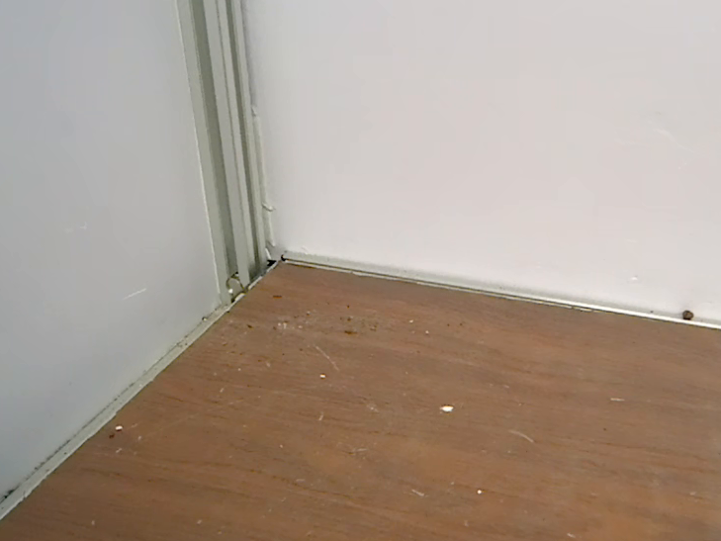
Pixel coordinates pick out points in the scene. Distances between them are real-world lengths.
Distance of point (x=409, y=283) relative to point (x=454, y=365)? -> 9.6 centimetres.
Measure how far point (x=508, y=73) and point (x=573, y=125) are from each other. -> 5.1 centimetres.
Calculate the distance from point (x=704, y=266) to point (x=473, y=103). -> 18.4 centimetres.
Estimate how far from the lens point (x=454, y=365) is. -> 36.7 centimetres.
